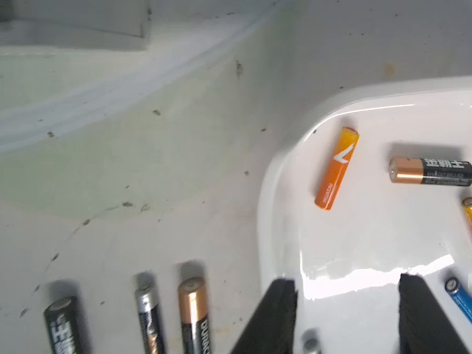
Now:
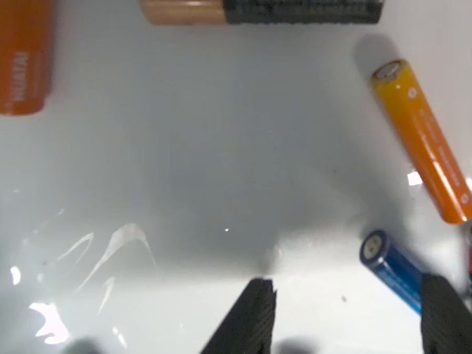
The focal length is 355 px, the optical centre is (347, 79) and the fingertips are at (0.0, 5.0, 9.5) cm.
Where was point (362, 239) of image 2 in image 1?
[448, 280]
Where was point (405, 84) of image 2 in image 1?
out of view
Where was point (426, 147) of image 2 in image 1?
out of view
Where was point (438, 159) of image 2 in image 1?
out of view
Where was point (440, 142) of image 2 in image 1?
out of view
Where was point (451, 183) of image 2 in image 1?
out of view
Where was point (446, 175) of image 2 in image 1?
out of view
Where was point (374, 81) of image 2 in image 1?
[463, 206]
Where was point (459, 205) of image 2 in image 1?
out of view
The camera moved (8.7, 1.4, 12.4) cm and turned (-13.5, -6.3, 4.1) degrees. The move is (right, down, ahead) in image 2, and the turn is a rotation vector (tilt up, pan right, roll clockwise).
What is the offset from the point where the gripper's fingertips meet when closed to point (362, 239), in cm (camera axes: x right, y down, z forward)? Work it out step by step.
Match in image 1: (448, 280)
Lens distortion: small
With the camera's turn undone = (448, 280) rotated by (13.5, 6.3, -4.1) degrees = (491, 178)
Parallax in x = 491 − 362 = 129 px
Pixels from centre = 491 − 347 = 144 px
Depth = (focal length × move right − pixels from centre × move ahead) / parallax = (355 × 8.7 − 144 × 12.4) / 129 = (3088.5 − 1785.6) / 129 = 1302.9 / 129 = 10.1 cm
Right of the camera ≈ 0.4 cm
Down from the camera ≈ 4.3 cm
Offset = (right, down, depth) − fingertips = (0.4, 4.3, 10.1) − (0.0, 5.0, 9.5) = (0.4, -0.7, 0.6) cm
Between the fingers? maybe
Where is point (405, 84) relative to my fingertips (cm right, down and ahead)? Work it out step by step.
Match in image 1: out of view, so can't triangulate
Depth by eye ≈ 8.1 cm
Right of the camera = (x − centre x) × depth / focal length = (405 − 347) × 8.1 / 355 = 1.3 cm
Down from the camera = (y − centre y) × depth / focal length = (84 − 79) × 8.1 / 355 = 0.1 cm
Offset = (right, down, depth) − fingertips = (1.3, 0.1, 8.1) − (0.0, 5.0, 9.5) = (1.3, -4.9, -1.4) cm
Between the fingers? no
